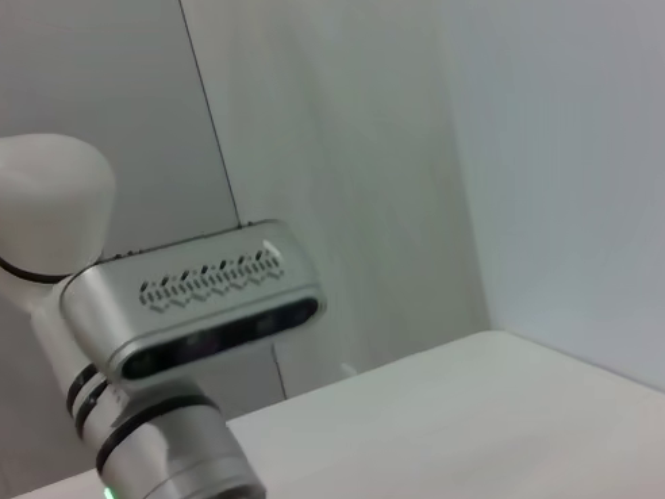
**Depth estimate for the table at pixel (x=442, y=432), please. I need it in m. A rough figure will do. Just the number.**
0.69

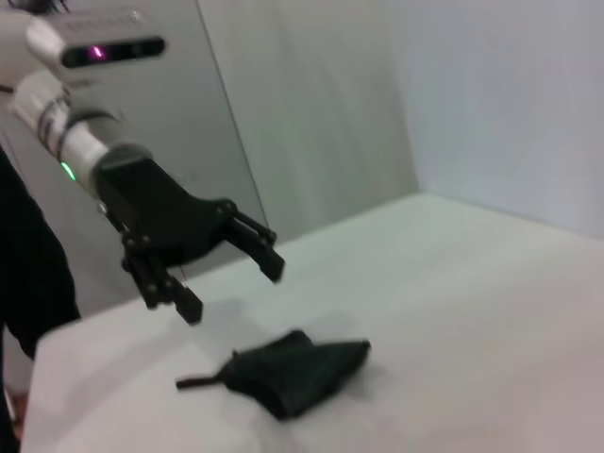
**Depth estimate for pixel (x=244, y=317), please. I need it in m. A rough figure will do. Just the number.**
0.64

